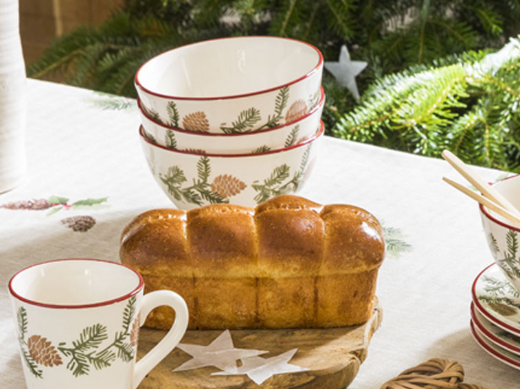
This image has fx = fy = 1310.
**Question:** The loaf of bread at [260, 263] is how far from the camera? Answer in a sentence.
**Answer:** The distance between the lens and the loaf of bread at [260, 263] is 94.5 centimetres.

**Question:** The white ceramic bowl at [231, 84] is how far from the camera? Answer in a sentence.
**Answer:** The distance between the lens and the white ceramic bowl at [231, 84] is 124.7 centimetres.

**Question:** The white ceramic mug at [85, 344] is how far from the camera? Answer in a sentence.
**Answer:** The distance between the lens and the white ceramic mug at [85, 344] is 81.8 centimetres.

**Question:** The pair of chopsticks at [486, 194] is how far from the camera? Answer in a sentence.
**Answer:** The distance between the lens and the pair of chopsticks at [486, 194] is 95.6 centimetres.

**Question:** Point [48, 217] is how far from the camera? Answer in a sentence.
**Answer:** The distance between the lens and point [48, 217] is 118.4 centimetres.

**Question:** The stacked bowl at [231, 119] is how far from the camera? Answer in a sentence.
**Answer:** The distance between the lens and the stacked bowl at [231, 119] is 108.2 centimetres.

